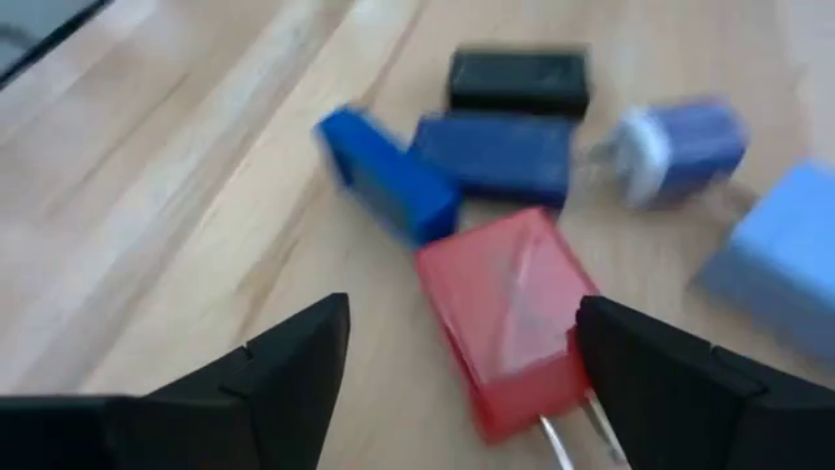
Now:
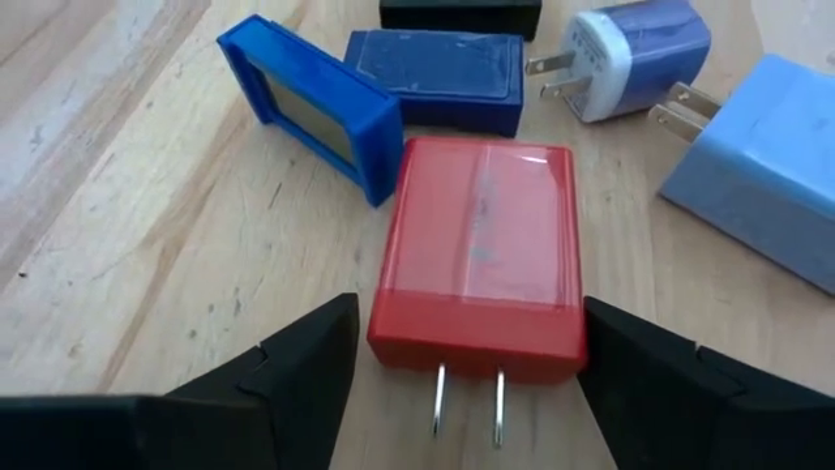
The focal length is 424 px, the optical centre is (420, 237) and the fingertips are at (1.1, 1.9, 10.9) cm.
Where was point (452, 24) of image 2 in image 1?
[509, 111]
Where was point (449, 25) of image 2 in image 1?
[507, 112]
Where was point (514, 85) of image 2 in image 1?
[562, 175]
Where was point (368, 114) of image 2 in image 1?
[432, 203]
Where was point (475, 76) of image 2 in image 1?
[527, 165]
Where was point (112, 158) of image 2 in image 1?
[218, 211]
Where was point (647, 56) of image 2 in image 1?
[684, 159]
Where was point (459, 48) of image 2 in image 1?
[515, 139]
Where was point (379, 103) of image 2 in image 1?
[439, 196]
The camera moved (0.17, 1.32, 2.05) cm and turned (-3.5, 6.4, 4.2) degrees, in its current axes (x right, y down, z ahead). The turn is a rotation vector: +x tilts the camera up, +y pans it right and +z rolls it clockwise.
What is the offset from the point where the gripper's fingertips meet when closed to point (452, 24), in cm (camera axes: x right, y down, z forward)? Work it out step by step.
Same point in image 1: (509, 111)
Lens distortion: small
Without the rotation = (509, 111) rotated by (3.5, -6.4, -4.2) degrees = (451, 80)
Shift in y = 80 - 24 = 56 px
Pixels from centre = 80 - 237 = -157 px
Depth = (focal length * move down - pixels from centre * move ahead) / shift = (424 * 1.32 - (-157) * 2.05) / 56 = (559.68 - (-321.85)) / 56 = 881.53 / 56 = 15.7 cm
Right of the camera = (x - centre x) * depth / focal length = (452 - 420) * 15.7 / 424 = 1.2 cm
Down from the camera = (y - centre y) * depth / focal length = (24 - 237) * 15.7 / 424 = -7.9 cm
From the fingertips = (right, down, depth) - fingertips = (1.2, -7.9, 15.7) - (1.1, 1.9, 10.9) = (0.1, -9.8, 4.8) cm
Between the fingers? no
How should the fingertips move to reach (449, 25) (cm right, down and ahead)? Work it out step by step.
Same point in image 1: (507, 112)
Lens distortion: small
Without the rotation = (507, 112) rotated by (3.5, -6.4, -4.2) degrees = (450, 81)
Shift in y = 81 - 25 = 56 px
Pixels from centre = 81 - 237 = -156 px
Depth = (focal length * move down - pixels from centre * move ahead) / shift = (424 * 1.32 - (-156) * 2.05) / 56 = (559.68 - (-319.8)) / 56 = 879.48 / 56 = 15.7 cm
Right of the camera = (x - centre x) * depth / focal length = (449 - 420) * 15.7 / 424 = 1.1 cm
Down from the camera = (y - centre y) * depth / focal length = (25 - 237) * 15.7 / 424 = -7.8 cm
From the fingertips = (right, down, depth) - fingertips = (1.1, -7.8, 15.7) - (1.1, 1.9, 10.9) = (0.0, -9.7, 4.8) cm
Between the fingers? no
